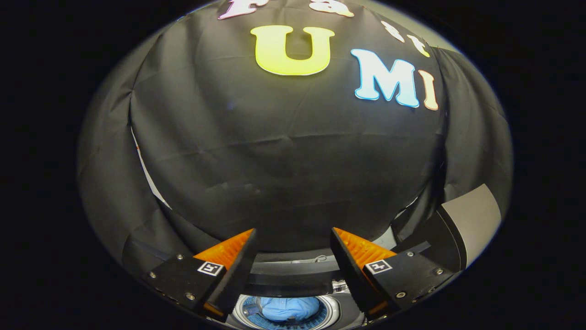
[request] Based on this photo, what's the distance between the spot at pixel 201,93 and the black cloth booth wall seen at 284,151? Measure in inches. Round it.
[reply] 15 inches.
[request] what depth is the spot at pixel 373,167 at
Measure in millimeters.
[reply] 633 millimeters.
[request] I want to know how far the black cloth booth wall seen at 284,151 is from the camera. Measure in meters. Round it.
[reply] 0.54 meters.
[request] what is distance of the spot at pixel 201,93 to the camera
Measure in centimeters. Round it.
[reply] 36 centimeters.
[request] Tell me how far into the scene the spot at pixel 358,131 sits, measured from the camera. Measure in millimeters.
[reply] 544 millimeters.
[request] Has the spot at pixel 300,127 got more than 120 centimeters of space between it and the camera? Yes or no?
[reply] No.
